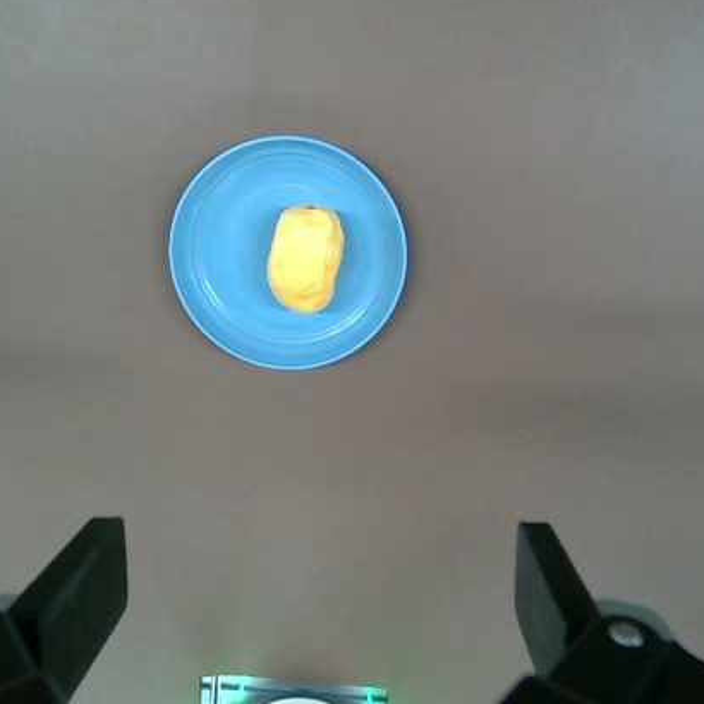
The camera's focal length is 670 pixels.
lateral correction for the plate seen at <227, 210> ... 11 centimeters to the left
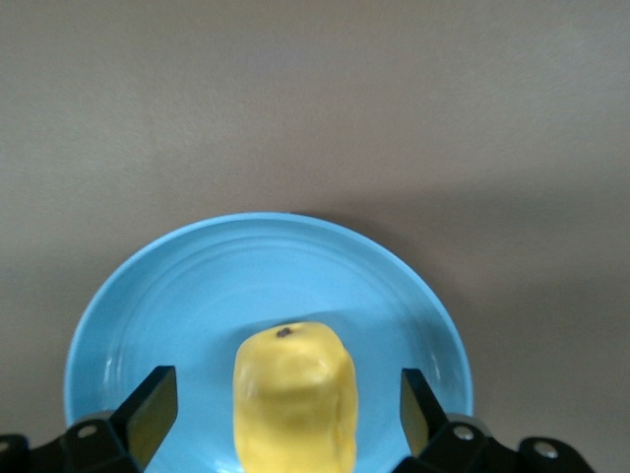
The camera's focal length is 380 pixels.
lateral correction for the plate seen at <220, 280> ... 4 centimeters to the left
